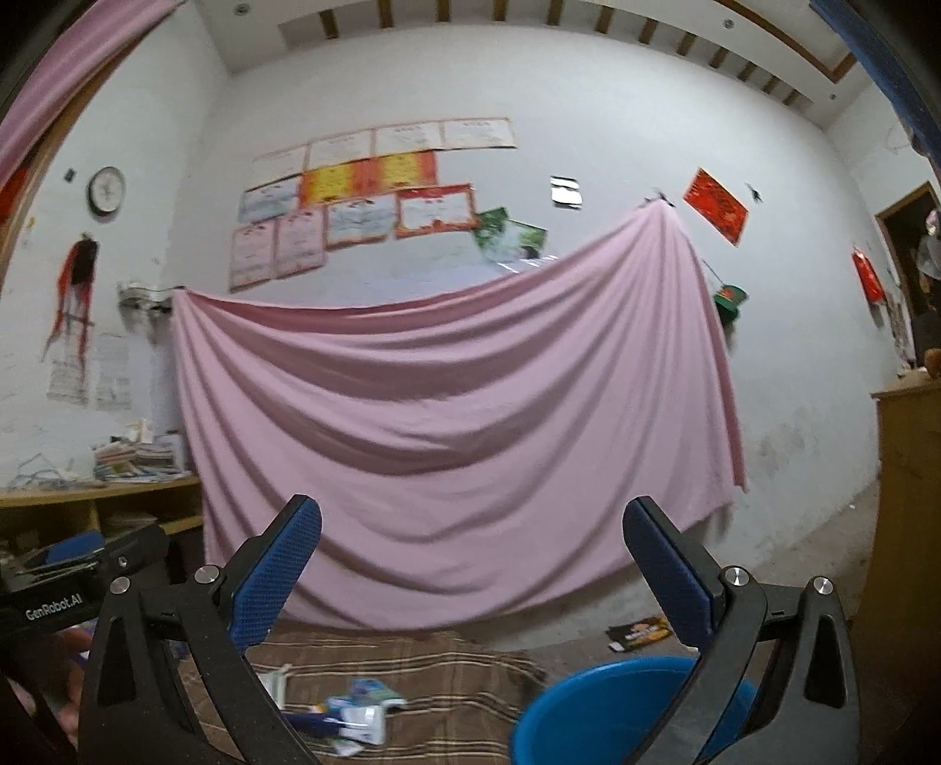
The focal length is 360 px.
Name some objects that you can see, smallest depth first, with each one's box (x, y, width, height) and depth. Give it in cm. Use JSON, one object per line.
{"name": "pink sheet", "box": [173, 202, 571, 428], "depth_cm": 99.0}
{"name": "green hat", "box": [714, 284, 34, 43], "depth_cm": 101.0}
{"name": "certificate", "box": [229, 221, 47, 70], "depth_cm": 109.9}
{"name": "certificate", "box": [275, 207, 51, 71], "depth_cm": 111.0}
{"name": "certificate", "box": [326, 195, 70, 52], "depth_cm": 112.5}
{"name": "certificate", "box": [238, 177, 63, 46], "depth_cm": 113.2}
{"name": "certificate", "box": [396, 184, 81, 54], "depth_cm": 113.4}
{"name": "certificate", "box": [300, 159, 73, 49], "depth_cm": 114.3}
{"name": "certificate", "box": [364, 151, 74, 44], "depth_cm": 115.4}
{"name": "certificate", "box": [246, 146, 62, 43], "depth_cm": 115.5}
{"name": "certificate", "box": [307, 129, 66, 40], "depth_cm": 116.8}
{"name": "certificate", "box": [374, 121, 70, 36], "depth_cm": 117.6}
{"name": "certificate", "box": [443, 118, 73, 32], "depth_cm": 118.7}

